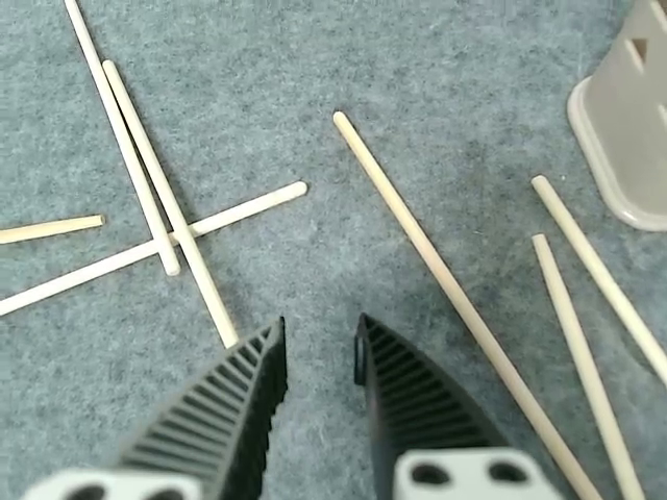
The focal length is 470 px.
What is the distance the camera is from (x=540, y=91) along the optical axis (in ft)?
0.646

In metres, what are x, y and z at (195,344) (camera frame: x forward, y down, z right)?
(0.178, 0.035, -0.052)

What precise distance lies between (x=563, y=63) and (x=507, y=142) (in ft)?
0.151

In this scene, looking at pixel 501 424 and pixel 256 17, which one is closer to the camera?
pixel 501 424

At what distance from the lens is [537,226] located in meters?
0.178

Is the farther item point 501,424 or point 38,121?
point 38,121

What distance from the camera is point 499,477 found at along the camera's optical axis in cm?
7.1

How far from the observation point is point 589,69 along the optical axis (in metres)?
0.198

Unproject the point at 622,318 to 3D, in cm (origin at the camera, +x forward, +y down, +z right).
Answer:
(16.1, 2.3, 9.9)

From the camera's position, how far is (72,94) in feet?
0.730

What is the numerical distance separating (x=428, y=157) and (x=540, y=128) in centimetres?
4.6

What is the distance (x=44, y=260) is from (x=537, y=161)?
0.204 meters

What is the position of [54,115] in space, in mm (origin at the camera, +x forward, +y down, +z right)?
(220, -64, -129)

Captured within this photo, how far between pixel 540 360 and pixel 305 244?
0.310 feet

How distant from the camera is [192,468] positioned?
80mm

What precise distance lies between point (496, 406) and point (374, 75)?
144 mm

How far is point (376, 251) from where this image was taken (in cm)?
18.2

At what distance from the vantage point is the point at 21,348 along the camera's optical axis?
0.185m

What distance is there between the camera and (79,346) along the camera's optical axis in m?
0.182

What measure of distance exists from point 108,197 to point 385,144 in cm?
12.0
